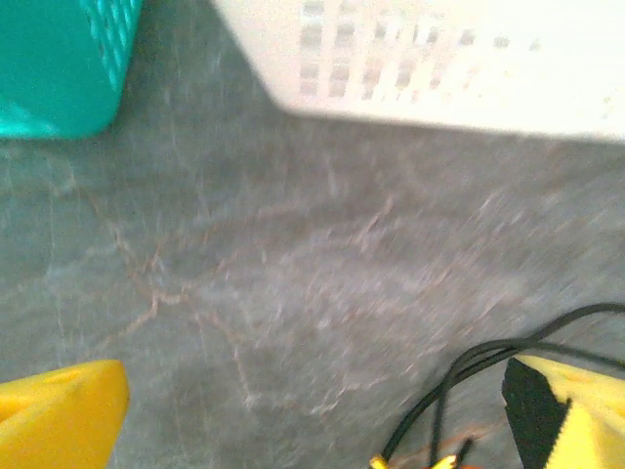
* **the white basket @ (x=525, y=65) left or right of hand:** right
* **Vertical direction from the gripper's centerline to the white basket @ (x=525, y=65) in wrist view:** up
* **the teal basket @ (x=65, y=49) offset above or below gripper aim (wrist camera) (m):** up by 0.073
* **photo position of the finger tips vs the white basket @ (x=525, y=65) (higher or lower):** lower
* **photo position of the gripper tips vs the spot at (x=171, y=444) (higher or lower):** higher
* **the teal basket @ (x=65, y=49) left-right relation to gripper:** left
